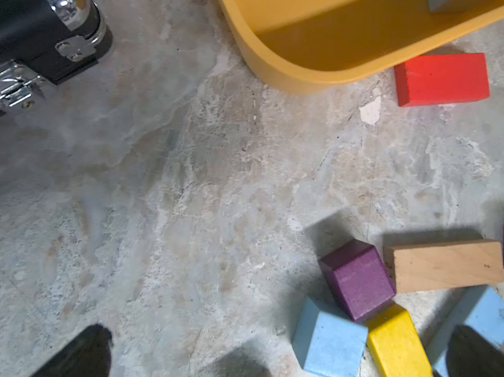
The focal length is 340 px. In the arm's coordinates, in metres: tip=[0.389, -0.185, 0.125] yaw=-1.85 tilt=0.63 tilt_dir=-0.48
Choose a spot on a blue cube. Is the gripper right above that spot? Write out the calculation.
Blue cube: pixel (328, 342)
Where the gripper would land: (250, 261)
Error right in the picture: about 0.041 m
Error up in the picture: about -0.036 m
Picture right, in the arm's axes = (cos(yaw), sin(yaw)) = (cos(-1.85), sin(-1.85)) = (-0.276, -0.961)
Picture up, in the arm's axes = (-sin(yaw), cos(yaw)) = (0.961, -0.276)
Move = error right * picture right + error up * picture up = 0.041 * (-0.276, -0.961) + (-0.036) * (0.961, -0.276) = (-0.046, -0.029) m
Goal = tip + move = (0.389, -0.185) + (-0.046, -0.029) = (0.343, -0.214) m
Length of the move = sqrt((-0.046)^2 + (-0.029)^2) = 0.054 m
Lined up (within 0.02 m)? 0.054 >= 0.02, so no
